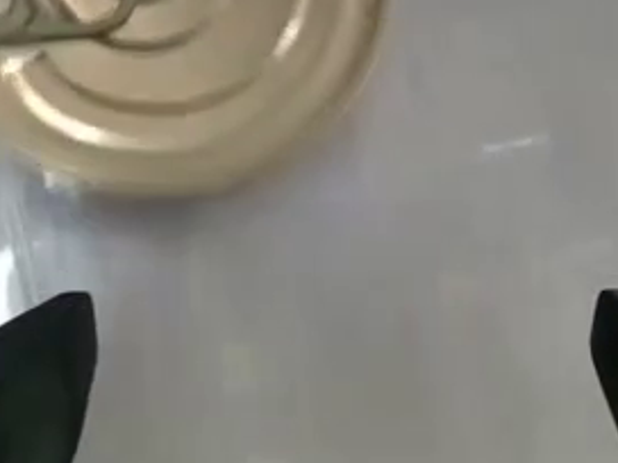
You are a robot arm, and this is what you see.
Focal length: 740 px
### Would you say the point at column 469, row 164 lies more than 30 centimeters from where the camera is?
no

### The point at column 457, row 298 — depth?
about 18.8 centimeters

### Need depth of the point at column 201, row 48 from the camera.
about 13.7 centimeters

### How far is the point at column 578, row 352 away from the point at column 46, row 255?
about 13.5 centimeters

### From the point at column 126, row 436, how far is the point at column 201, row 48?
about 8.7 centimeters

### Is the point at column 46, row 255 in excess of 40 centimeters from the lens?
no

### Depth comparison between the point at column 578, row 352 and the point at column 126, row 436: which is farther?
the point at column 578, row 352

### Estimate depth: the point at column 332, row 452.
about 17.6 centimeters

